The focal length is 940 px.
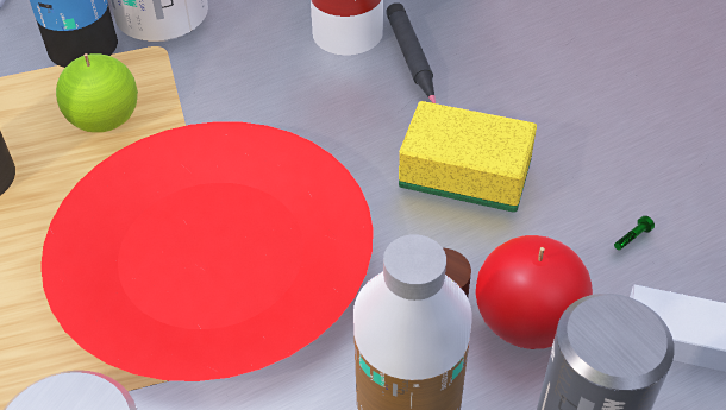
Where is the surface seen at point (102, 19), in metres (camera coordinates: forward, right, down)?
(0.762, -0.213, -0.152)

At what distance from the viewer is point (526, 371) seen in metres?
0.584

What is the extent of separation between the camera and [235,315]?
0.607 meters

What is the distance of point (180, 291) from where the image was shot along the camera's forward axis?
62.0 cm

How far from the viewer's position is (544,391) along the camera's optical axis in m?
0.481

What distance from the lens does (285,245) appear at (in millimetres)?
645

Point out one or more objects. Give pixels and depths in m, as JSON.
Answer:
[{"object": "marker", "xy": [411, 49], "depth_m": 0.763}, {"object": "bottle", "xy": [411, 351], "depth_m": 0.465}]

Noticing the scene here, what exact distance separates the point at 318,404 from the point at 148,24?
37.4 cm

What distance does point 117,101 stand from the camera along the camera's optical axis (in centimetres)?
69.4

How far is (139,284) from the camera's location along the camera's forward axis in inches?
24.58

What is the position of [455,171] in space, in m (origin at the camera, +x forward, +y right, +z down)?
(0.654, 0.064, -0.023)

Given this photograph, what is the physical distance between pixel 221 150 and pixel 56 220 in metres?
0.130

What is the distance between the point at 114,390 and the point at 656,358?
0.296 metres

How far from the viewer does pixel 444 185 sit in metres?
0.668
